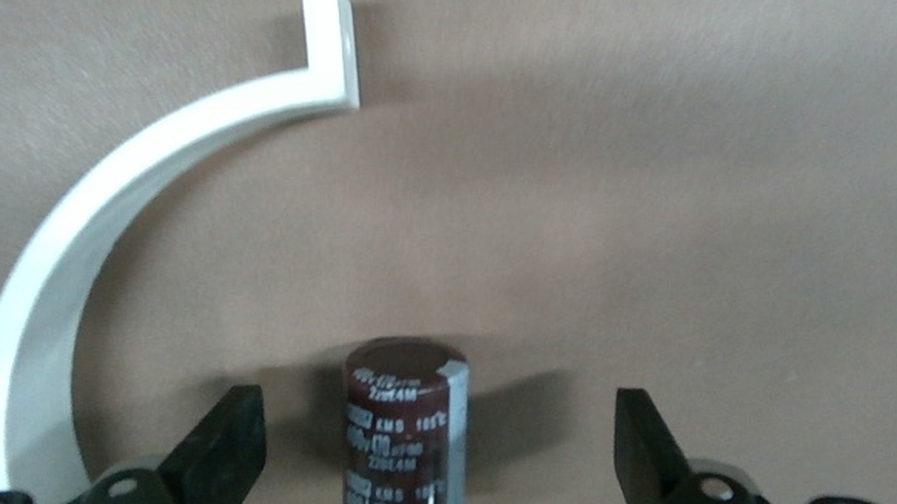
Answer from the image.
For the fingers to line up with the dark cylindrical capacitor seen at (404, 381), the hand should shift 0.5cm left.
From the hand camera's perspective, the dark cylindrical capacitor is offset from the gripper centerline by 2.4cm up.
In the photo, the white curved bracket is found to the left of the gripper.
